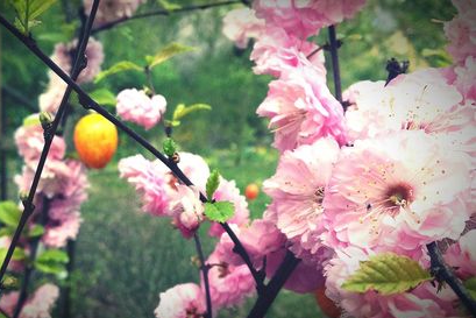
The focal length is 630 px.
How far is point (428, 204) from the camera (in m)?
0.211
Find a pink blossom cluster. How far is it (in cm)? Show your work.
Location: (52, 183)
Edge pixels: (30, 118), (71, 239)
Apparent span = √((71 - 30)² + (239 - 118)²) = 128 px
True span ≈ 8.4 cm
Depth = focal length · true span / apparent span = 630 · 8.4 / 128 = 41.3 cm
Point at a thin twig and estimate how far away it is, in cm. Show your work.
Location: (335, 62)
Edge pixels: (332, 25), (340, 103)
Apparent span = √((340 - 332)² + (103 - 25)²) = 78 px
True span ≈ 3.5 cm
Depth = focal length · true span / apparent span = 630 · 3.5 / 78 = 28.3 cm
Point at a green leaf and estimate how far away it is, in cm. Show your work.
Location: (386, 275)
Edge pixels: (345, 281), (426, 270)
Apparent span = √((426 - 345)² + (281 - 270)²) = 82 px
True span ≈ 2.7 cm
Depth = focal length · true span / apparent span = 630 · 2.7 / 82 = 20.7 cm
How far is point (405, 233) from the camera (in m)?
0.213
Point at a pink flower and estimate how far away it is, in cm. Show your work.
Location: (397, 192)
Edge pixels: (325, 210), (468, 175)
Apparent span = √((468 - 325)² + (210 - 175)²) = 147 px
True span ≈ 5.1 cm
Depth = focal length · true span / apparent span = 630 · 5.1 / 147 = 21.9 cm
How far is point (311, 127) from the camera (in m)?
0.249
